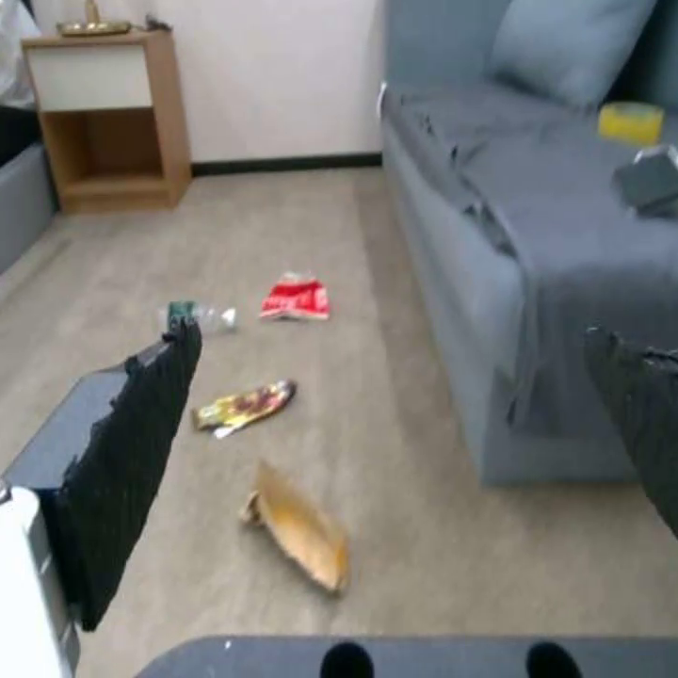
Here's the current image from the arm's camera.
farther from lens, the brown bag or the wrapper = wrapper
estimated depth of the packet (cm) = 113.8
the packet actual length (cm) = 15.5
